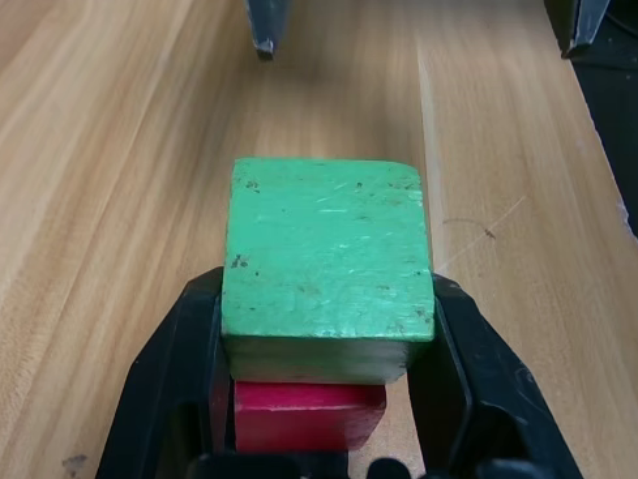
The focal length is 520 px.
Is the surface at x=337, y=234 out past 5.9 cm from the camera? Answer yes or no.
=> yes
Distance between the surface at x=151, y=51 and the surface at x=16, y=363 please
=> about 18.8 cm
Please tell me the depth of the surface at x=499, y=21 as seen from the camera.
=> about 34.3 cm
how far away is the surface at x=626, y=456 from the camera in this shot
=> about 16.7 cm
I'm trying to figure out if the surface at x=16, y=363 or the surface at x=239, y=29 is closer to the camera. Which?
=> the surface at x=16, y=363
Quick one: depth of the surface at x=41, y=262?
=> about 18.5 cm
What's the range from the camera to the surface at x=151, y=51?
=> about 28.0 cm
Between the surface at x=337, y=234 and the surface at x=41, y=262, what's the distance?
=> about 13.8 cm
